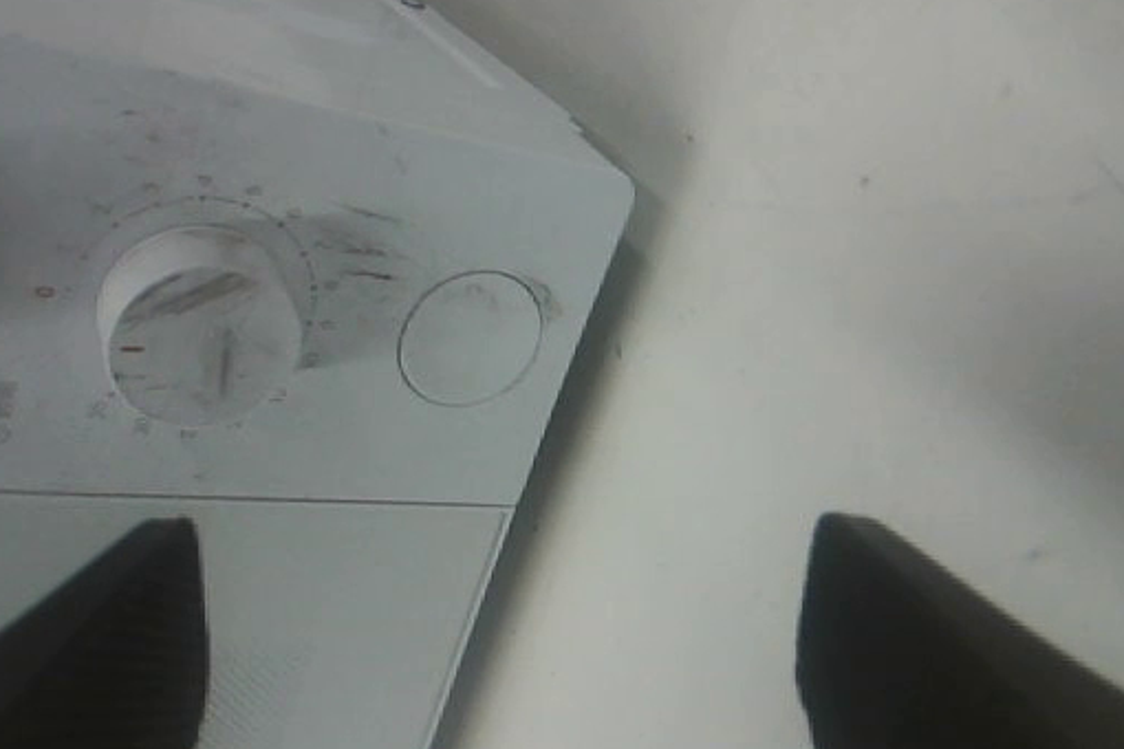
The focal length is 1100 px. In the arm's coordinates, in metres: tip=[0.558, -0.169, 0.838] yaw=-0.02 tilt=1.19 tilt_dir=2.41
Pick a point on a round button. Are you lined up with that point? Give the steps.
Round button: pixel (470, 338)
Spot straight below the gripper: (1082, 610)
Gap right in the picture ≈ -0.108 m
Gap up in the picture ≈ 0.061 m
Picture right, in the arm's axes = (cos(yaw), sin(yaw)) = (cos(-0.02), sin(-0.02)) = (1.000, -0.020)
Picture up, in the arm's axes = (-sin(yaw), cos(yaw)) = (0.020, 1.000)
Move = gap right × picture right + gap up × picture up = -0.108 × (1.000, -0.020) + 0.061 × (0.020, 1.000) = (-0.107, 0.063) m
New position = tip + move = (0.558, -0.169) + (-0.107, 0.063) = (0.451, -0.106) m
Length of the move = √((-0.107)² + 0.063²) = 0.124 m
Lined up (within 0.02 m)? 0.124 ≥ 0.02, so no
